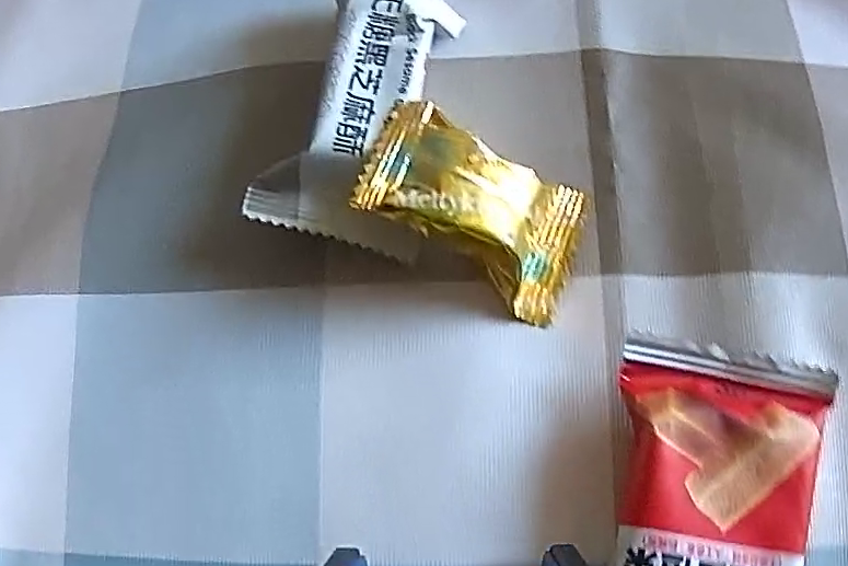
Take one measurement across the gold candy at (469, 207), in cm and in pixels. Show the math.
Real size ≈ 5.2 cm
Edges: (372, 150), (568, 266)
Size in pixels = sqrt((568 - 372)^2 + (266 - 150)^2) = 228 px
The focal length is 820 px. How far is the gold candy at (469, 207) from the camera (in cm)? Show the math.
Distance = focal length * real size / size in pixels = 820 * 5.2 / 228 = 18.7 cm
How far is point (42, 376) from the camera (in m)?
0.189
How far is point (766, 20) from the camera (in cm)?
20.7
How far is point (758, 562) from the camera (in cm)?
15.9
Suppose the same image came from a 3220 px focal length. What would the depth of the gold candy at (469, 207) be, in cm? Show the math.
Distance = focal length * real size / size in pixels = 3220 * 5.2 / 228 = 73.4 cm
